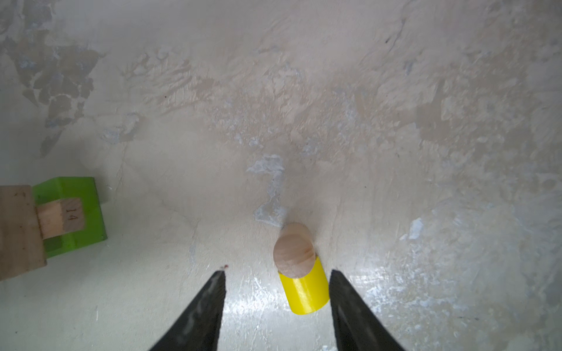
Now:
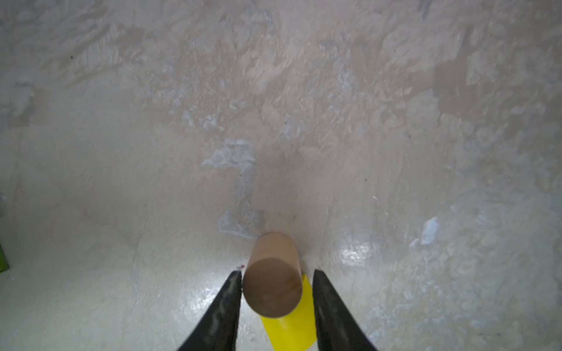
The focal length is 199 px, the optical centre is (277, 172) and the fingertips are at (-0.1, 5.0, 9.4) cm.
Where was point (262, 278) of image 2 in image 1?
[286, 248]
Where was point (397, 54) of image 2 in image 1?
[388, 98]
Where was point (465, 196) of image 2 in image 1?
[443, 203]
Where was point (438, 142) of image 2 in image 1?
[421, 161]
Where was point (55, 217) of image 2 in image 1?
[142, 204]
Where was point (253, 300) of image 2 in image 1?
[280, 264]
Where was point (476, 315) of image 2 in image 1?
[457, 301]
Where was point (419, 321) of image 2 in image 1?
[409, 302]
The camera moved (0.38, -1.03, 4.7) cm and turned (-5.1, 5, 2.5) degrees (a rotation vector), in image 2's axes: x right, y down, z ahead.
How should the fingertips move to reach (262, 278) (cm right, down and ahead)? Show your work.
Same point in image 1: (286, 248)
Lens distortion: small
Without the rotation = (286, 248) rotated by (5.1, -5, -2.5) degrees = (271, 228)
Parallax in y = 228 - 278 = -50 px
Pixels from centre = 228 - 172 = 56 px
Depth = (focal length * move down - pixels from centre * move ahead) / parallax = (199 * (-1.03) - 56 * 4.7) / (-50) = (-204.97 - 263.2) / (-50) = -468.17 / (-50) = 9.4 cm
Right of the camera: about -0.7 cm
Down from the camera: about 4.7 cm
Offset = (right, down, depth) - fingertips = (-0.7, 4.7, 9.4) - (-0.1, 5.0, 9.4) = (-0.6, -0.3, 0.0) cm
Would closing now pinch that exact spot? yes
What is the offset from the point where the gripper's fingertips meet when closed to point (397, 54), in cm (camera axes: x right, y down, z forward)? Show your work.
Same point in image 1: (388, 98)
Lens distortion: small
Without the rotation = (388, 98) rotated by (5.1, -5, -2.5) degrees = (366, 76)
Parallax in x = 366 - 397 = -31 px
Pixels from centre = 366 - 277 = 89 px
Depth = (focal length * move right - pixels from centre * move ahead) / parallax = (199 * 0.38 - 89 * 4.7) / (-31) = (75.62 - 418.3) / (-31) = -342.68 / (-31) = 11.1 cm
Right of the camera: about 6.7 cm
Down from the camera: about -6.3 cm
Offset = (right, down, depth) - fingertips = (6.7, -6.3, 11.1) - (-0.1, 5.0, 9.4) = (6.8, -11.3, 1.7) cm
Would closing now pinch that exact spot? no
